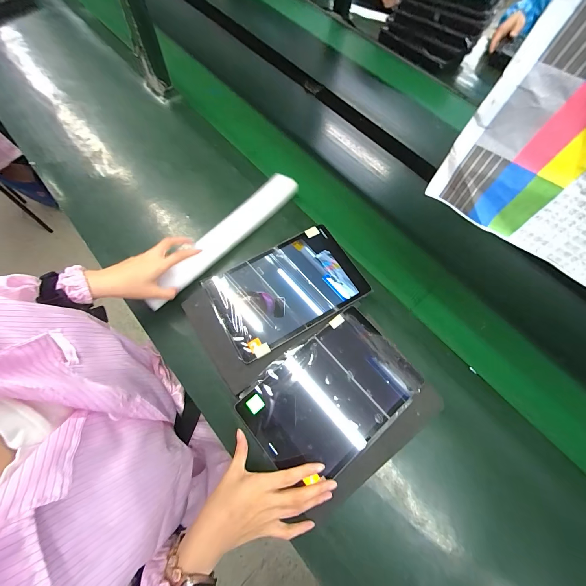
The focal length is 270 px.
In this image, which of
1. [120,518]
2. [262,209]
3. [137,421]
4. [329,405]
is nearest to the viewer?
[120,518]

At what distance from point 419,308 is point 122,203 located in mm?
628

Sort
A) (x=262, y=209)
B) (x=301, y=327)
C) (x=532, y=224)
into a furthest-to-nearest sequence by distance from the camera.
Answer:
(x=262, y=209)
(x=301, y=327)
(x=532, y=224)

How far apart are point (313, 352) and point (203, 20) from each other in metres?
1.010

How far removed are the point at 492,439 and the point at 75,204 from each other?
84.7 centimetres

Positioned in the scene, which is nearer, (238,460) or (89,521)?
(89,521)

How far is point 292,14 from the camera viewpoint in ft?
2.843

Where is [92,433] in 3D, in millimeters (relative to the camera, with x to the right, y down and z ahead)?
(-176, 123, 239)

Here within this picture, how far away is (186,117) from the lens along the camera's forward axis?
64.5 cm

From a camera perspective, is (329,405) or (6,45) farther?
(6,45)

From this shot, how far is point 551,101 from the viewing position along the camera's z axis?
206 millimetres

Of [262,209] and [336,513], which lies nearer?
[336,513]

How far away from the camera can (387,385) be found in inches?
16.74

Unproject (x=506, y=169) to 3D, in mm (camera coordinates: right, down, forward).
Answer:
(192, -111, 245)

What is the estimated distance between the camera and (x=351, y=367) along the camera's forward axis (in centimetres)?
43.7

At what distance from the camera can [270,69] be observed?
2.535 ft

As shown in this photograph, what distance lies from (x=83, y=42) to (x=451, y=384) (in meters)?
1.170

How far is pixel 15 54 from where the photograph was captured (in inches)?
26.35

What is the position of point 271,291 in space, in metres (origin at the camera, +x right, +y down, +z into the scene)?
(-0.038, -0.002, 0.481)

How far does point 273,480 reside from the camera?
0.340m

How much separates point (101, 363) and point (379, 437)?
0.378 metres

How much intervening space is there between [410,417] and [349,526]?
177mm

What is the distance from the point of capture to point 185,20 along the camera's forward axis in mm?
804
